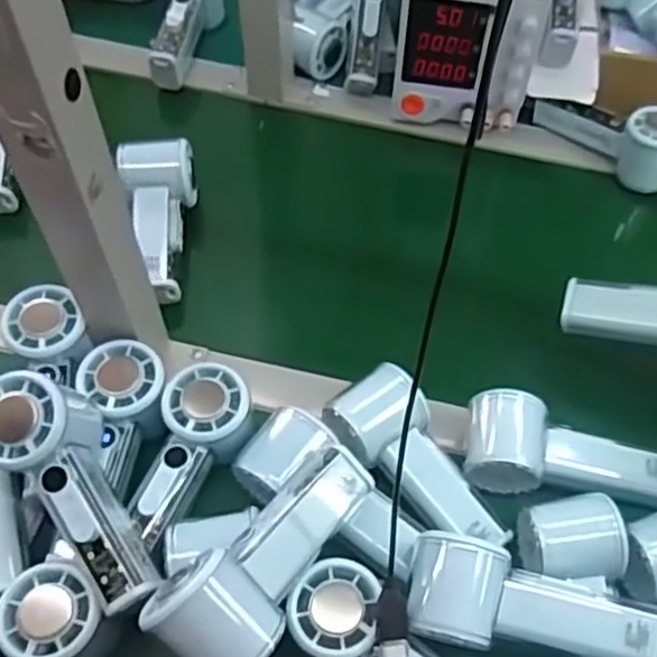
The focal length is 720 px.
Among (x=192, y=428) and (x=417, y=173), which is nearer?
(x=192, y=428)

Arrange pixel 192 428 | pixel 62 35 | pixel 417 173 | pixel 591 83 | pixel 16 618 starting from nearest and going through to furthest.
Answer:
1. pixel 62 35
2. pixel 16 618
3. pixel 192 428
4. pixel 591 83
5. pixel 417 173

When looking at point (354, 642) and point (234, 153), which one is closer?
point (354, 642)

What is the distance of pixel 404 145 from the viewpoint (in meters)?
0.769

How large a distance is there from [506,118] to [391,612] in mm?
516

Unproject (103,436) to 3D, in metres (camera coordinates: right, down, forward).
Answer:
(-0.146, 0.073, 0.478)

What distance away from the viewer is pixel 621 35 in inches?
31.31

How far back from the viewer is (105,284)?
0.481m

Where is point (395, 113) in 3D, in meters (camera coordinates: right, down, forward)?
(0.070, -0.213, 0.740)

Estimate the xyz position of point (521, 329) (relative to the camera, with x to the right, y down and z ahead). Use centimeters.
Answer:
(23.0, 0.2, 83.2)

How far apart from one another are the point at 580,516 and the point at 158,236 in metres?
0.403

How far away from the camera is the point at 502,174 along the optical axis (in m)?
0.808

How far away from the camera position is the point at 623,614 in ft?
1.281

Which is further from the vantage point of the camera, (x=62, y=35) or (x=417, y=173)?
(x=417, y=173)

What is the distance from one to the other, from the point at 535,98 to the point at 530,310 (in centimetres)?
23.7

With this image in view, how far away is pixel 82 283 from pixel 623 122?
51.7 cm

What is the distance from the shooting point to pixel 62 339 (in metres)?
0.518

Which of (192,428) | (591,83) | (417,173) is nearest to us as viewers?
(192,428)

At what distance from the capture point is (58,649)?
394 mm

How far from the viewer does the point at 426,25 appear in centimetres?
66.0

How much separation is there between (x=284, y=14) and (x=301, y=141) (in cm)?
16.6

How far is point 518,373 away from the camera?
0.829 metres

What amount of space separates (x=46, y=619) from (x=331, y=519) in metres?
0.169
